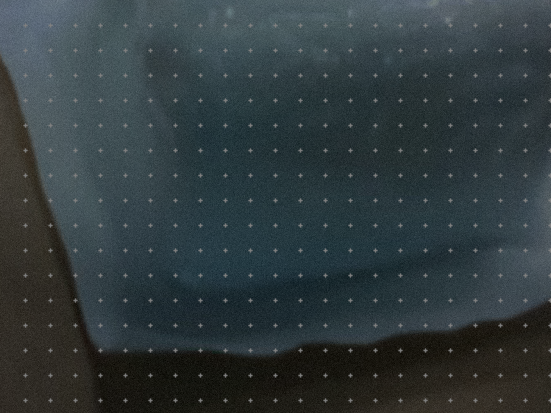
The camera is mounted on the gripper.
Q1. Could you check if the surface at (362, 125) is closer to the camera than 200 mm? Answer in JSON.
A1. {"value": true}

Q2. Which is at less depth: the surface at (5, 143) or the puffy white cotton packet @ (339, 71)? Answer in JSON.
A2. {"value": "puffy white cotton packet @ (339, 71)"}

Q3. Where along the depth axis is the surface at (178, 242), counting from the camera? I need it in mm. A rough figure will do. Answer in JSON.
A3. {"value_mm": 108}

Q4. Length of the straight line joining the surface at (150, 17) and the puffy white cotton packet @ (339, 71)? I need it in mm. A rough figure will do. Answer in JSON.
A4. {"value_mm": 22}

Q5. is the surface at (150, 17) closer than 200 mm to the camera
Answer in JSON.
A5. {"value": true}

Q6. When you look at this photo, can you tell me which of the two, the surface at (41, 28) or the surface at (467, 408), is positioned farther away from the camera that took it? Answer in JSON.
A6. {"value": "surface at (41, 28)"}

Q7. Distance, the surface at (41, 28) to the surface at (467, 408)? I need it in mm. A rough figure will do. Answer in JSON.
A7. {"value_mm": 73}

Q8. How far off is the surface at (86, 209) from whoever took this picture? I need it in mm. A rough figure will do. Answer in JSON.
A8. {"value_mm": 117}

